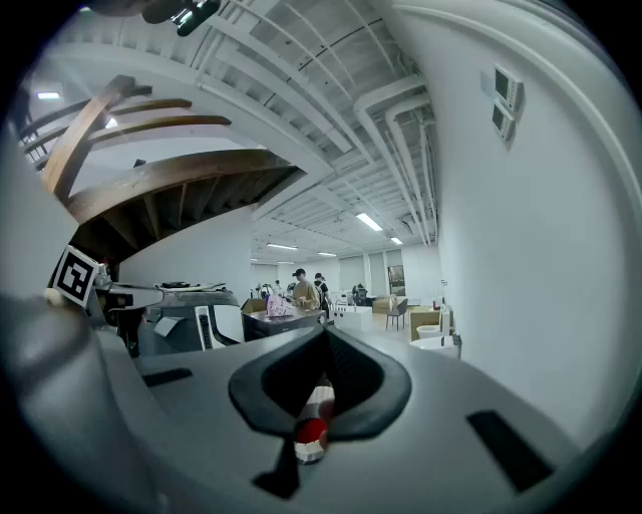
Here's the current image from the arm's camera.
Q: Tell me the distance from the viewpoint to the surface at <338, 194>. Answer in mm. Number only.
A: 2563
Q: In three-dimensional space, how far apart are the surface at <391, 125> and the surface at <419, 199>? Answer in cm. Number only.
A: 145.2
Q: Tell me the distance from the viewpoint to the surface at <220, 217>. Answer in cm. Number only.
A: 193.5
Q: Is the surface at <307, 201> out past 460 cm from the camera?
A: No
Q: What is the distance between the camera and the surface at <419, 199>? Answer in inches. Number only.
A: 79.0
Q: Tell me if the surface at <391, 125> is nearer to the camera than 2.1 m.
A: Yes
